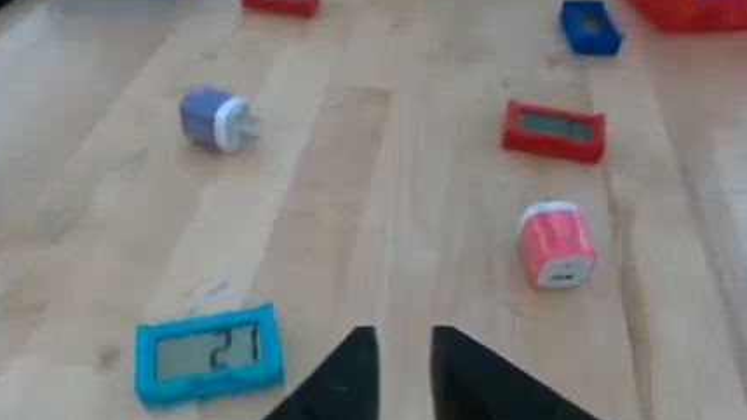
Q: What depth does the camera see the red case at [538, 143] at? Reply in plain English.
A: It's roughly 0.354 metres from the lens.
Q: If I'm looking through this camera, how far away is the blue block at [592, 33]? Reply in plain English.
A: Close to 0.432 metres.
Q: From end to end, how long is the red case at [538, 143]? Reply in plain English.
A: Looks like 0.062 metres.
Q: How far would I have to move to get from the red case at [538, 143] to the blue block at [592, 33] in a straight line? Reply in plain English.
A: Best guess: 0.143 metres.
